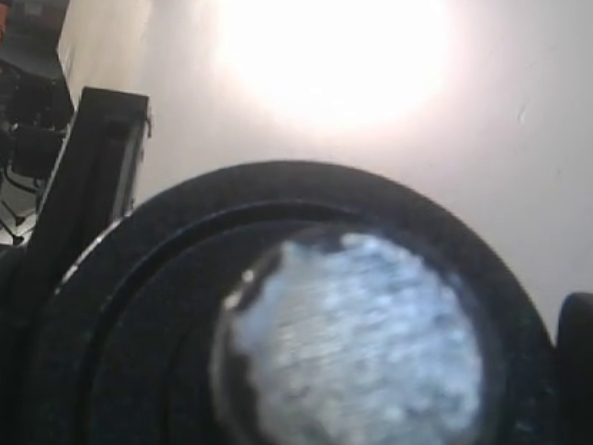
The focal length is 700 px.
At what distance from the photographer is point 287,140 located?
0.42 metres

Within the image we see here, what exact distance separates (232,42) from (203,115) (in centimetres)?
6.8

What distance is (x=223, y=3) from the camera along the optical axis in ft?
1.99

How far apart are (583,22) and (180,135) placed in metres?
0.46

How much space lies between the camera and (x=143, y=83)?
851 millimetres

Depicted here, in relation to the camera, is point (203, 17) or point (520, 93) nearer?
point (520, 93)

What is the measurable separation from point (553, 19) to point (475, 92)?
0.131ft

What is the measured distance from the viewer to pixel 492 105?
26.1cm

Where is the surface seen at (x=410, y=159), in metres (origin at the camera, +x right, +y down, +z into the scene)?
(0.048, -0.027, 0.300)

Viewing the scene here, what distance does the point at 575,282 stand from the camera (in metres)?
0.21

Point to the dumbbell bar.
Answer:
(350, 359)

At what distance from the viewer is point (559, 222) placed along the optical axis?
222 millimetres

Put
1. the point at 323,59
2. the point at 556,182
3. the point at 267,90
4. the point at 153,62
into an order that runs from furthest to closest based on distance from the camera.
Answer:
the point at 153,62 → the point at 267,90 → the point at 323,59 → the point at 556,182

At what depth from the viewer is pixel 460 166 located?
0.27 meters

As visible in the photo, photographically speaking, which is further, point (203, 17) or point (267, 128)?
point (203, 17)

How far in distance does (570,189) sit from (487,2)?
9.4 centimetres

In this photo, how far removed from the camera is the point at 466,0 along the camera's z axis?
0.946 feet

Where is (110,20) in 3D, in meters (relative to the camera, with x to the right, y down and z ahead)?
(-0.334, -0.362, 1.240)
